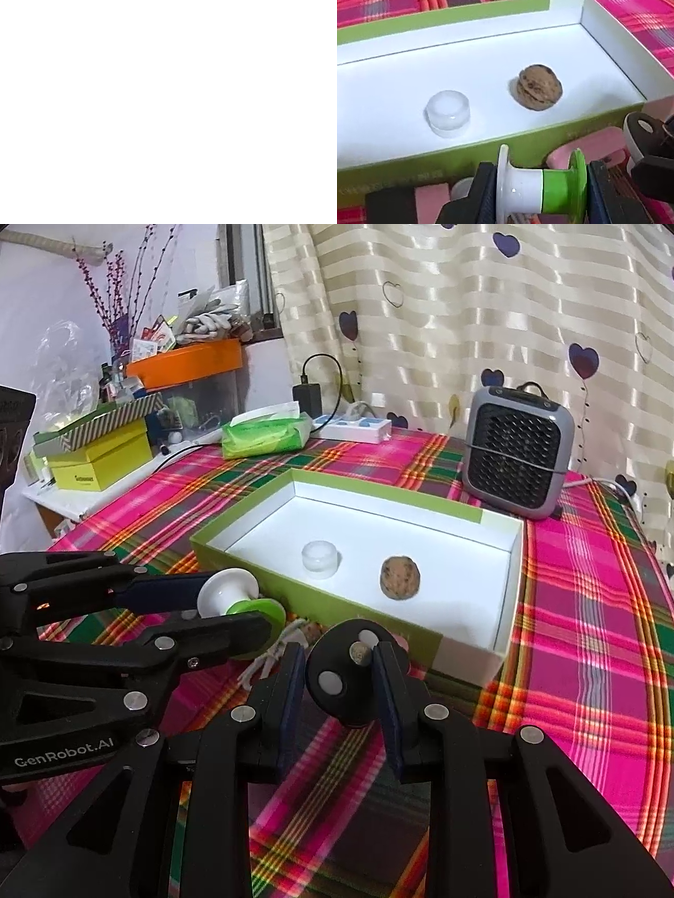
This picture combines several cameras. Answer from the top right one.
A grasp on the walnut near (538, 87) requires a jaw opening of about 3.2 centimeters.
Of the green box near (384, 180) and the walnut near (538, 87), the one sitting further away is the walnut.
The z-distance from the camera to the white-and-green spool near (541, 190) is 11.4 centimeters.
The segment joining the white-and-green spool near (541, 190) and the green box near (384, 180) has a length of 9.3 centimeters.
